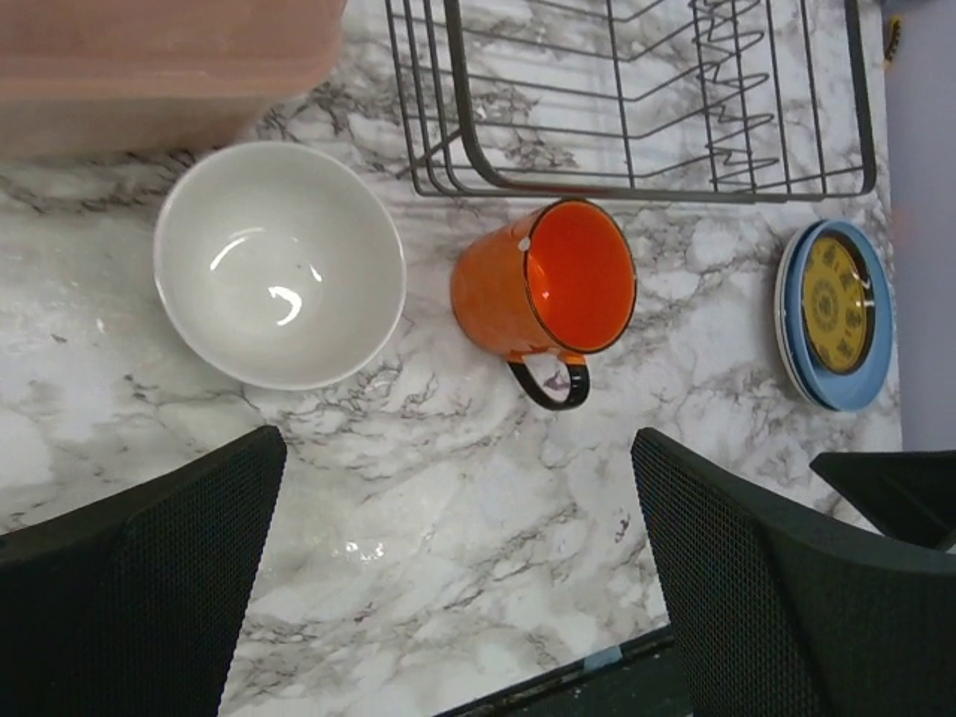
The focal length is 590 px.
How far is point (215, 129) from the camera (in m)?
0.272
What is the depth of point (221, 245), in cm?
30.6
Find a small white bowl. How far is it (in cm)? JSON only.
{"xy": [280, 260], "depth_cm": 32.4}
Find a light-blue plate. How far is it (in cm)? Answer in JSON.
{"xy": [852, 392], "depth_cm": 60.6}
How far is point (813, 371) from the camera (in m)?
0.563
